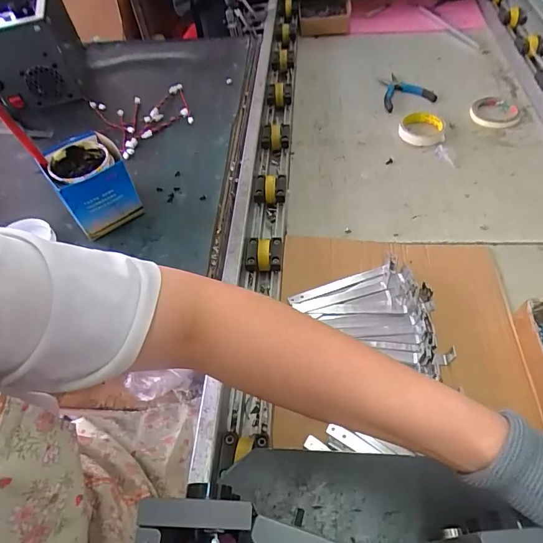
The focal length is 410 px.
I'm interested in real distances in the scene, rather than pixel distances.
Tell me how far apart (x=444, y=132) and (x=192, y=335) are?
28.01 inches

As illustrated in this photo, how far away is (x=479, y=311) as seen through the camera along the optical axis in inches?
23.22

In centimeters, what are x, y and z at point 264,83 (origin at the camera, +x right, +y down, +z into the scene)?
(-1.3, -36.8, 79.5)

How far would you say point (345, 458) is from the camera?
0.402m

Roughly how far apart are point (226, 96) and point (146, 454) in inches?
24.26

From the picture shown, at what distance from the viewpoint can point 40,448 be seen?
10.04 inches

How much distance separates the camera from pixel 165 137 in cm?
72.4

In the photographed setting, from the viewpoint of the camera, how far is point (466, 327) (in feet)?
1.920

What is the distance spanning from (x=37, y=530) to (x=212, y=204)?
1.487 ft

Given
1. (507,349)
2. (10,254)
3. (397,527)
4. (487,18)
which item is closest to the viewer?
(10,254)

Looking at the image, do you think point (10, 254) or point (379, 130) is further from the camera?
point (379, 130)

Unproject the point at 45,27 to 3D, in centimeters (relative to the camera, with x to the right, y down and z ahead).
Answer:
(-39.4, -42.4, 70.6)

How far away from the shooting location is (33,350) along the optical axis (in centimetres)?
24.3

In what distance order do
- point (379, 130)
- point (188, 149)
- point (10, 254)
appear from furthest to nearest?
point (379, 130), point (188, 149), point (10, 254)

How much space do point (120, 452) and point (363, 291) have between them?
37.9cm

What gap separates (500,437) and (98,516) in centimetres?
36.2

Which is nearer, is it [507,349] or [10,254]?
[10,254]

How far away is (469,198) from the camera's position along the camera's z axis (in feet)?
2.297

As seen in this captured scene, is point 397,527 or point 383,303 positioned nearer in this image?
point 397,527

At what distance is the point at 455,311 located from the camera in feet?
1.968

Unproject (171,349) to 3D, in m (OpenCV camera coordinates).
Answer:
(-0.079, 0.062, 0.321)

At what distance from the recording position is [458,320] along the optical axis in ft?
1.949

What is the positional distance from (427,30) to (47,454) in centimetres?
121.9
